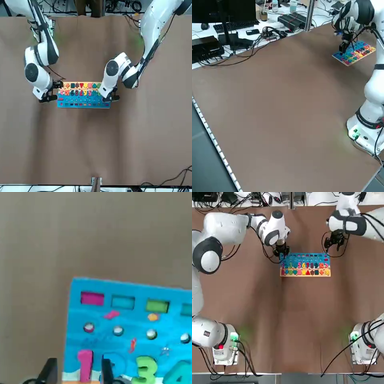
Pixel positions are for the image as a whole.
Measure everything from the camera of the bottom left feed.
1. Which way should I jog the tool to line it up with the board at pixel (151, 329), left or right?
right
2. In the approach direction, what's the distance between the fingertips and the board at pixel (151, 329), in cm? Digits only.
3.4
